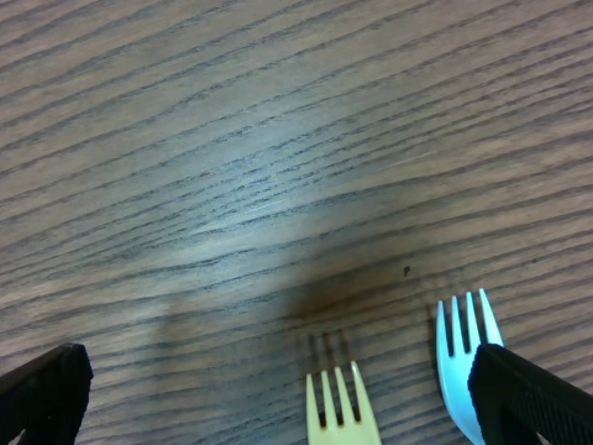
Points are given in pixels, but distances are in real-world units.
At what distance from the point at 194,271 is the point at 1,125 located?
0.10m

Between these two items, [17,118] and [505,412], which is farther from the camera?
[17,118]

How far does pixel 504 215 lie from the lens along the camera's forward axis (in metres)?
0.15

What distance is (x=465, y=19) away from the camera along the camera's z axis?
156 mm

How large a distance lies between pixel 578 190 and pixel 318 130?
0.10 metres

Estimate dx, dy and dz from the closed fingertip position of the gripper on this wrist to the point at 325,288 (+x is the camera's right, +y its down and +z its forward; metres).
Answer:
(0.016, -0.010, 0.054)

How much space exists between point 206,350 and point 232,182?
0.06m

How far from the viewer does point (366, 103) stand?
0.15 metres

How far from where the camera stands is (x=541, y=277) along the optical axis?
151mm

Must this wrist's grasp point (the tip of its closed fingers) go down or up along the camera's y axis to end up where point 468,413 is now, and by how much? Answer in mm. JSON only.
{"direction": "down", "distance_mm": 32}

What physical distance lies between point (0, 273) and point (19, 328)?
22 mm

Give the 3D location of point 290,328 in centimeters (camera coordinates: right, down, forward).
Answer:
(-0.2, 3.9, 14.8)

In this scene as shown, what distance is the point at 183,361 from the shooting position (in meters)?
0.15

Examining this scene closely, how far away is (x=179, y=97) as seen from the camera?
0.498 ft

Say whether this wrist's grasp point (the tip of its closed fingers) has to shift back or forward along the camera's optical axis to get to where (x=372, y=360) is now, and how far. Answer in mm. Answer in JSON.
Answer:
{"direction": "forward", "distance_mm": 53}

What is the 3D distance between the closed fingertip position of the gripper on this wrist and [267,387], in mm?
58

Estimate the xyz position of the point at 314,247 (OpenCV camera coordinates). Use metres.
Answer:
(0.006, 0.009, 0.150)

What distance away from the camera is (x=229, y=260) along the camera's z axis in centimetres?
14.9

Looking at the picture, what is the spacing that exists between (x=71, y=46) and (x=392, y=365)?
0.17m

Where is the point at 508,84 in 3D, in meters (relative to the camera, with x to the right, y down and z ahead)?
(0.080, -0.052, 0.155)

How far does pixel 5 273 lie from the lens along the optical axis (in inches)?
5.77

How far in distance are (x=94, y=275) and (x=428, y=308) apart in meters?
0.12

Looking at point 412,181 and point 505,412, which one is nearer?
point 505,412

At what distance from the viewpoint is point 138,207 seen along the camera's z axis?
0.15m

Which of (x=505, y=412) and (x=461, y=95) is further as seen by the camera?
(x=461, y=95)
